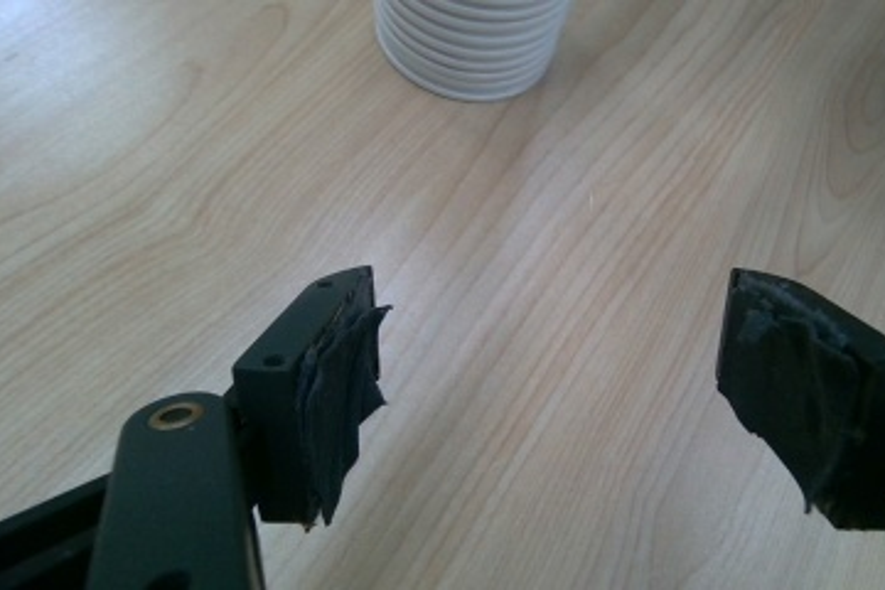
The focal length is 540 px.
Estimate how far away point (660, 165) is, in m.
0.208
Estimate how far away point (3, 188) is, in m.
0.161
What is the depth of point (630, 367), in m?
0.173
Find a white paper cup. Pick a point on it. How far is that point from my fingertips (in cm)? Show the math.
Where the fingertips would meet: pixel (543, 304), depth ≈ 11.2 cm
White paper cup: pixel (473, 47), depth ≈ 18.1 cm
Forward = object depth - fingertip depth = 18.1 - 11.2 = 6.9 cm
Right of the fingertips ≈ -1.8 cm
Down from the fingertips ≈ -8.6 cm
Total distance = √(forward² + right² + down²) = √(6.9² + (-1.8)² + (-8.6)²) = 11.2 cm
